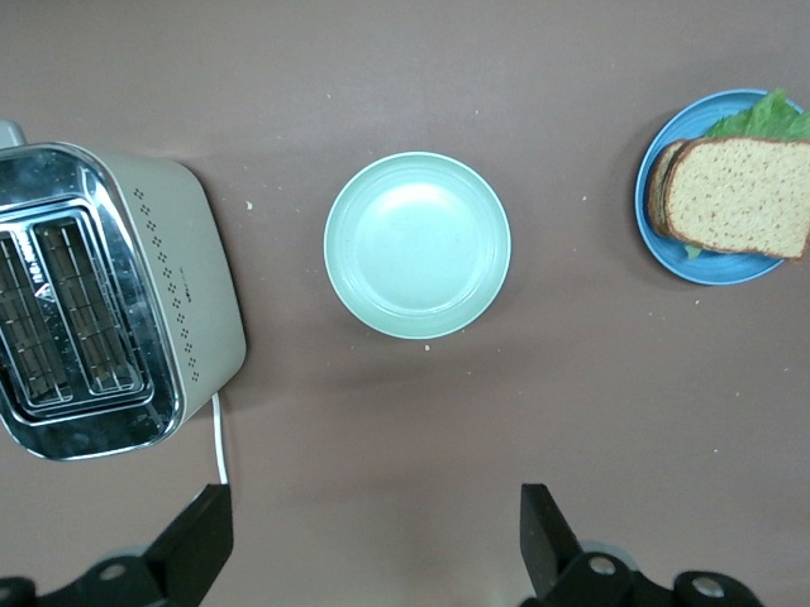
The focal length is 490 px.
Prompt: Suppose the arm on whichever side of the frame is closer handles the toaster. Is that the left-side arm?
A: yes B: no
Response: A

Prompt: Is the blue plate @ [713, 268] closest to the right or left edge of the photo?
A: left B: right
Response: B

